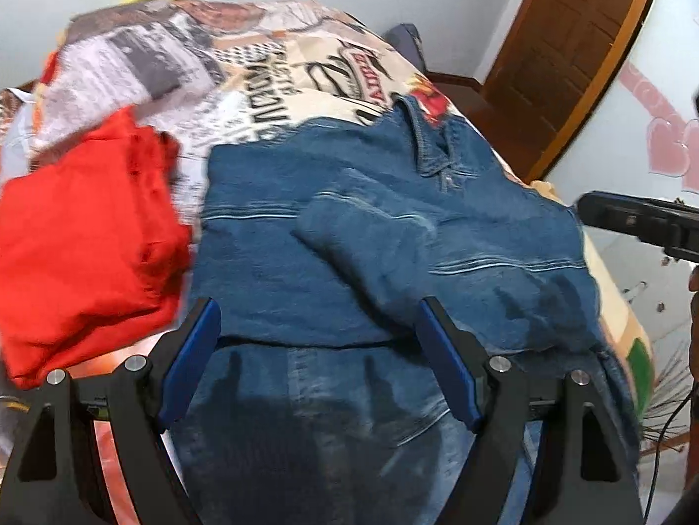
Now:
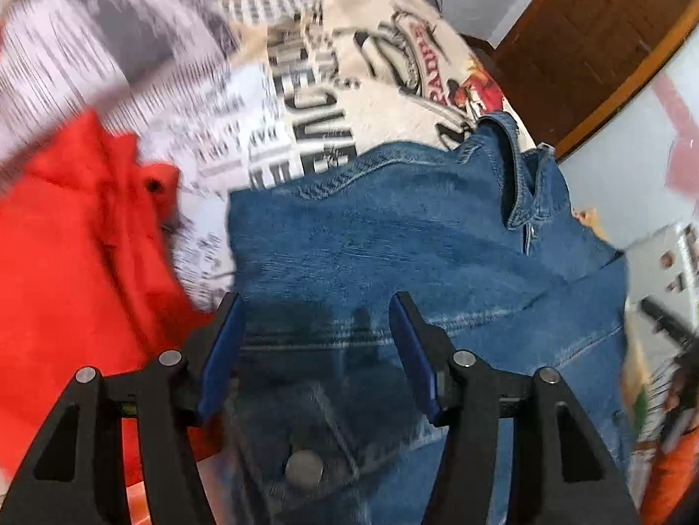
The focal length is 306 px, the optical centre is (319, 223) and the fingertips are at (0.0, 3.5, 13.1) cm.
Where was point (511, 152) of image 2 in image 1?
[410, 116]
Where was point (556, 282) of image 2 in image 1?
[482, 219]
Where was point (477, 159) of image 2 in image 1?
[382, 124]
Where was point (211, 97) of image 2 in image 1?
[206, 112]
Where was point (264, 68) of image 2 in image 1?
[243, 92]
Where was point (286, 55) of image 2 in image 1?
[258, 82]
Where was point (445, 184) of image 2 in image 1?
[353, 139]
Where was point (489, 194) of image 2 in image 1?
[397, 148]
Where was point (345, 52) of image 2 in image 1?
[299, 77]
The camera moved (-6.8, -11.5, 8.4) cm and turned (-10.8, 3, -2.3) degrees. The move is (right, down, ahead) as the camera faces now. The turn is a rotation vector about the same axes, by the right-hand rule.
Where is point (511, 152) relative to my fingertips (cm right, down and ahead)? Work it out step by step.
In image 1: (410, 116)
Lens distortion: too large to triangulate
Estimated depth ≈ 22.7 cm
Right of the camera ≈ 17.1 cm
Down from the camera ≈ -6.4 cm
From the fingertips = (right, down, depth) - fingertips = (17.1, -6.4, 22.7) - (0.0, 3.5, 13.1) = (17.1, -9.9, 9.6) cm
Between the fingers? no
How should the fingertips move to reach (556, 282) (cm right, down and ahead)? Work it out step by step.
In image 1: (482, 219)
Lens distortion: too large to triangulate
Estimated depth ≈ 19.8 cm
Right of the camera ≈ 20.1 cm
Down from the camera ≈ 5.0 cm
From the fingertips = (right, down, depth) - fingertips = (20.1, 5.0, 19.8) - (0.0, 3.5, 13.1) = (20.1, 1.5, 6.7) cm
Between the fingers? no
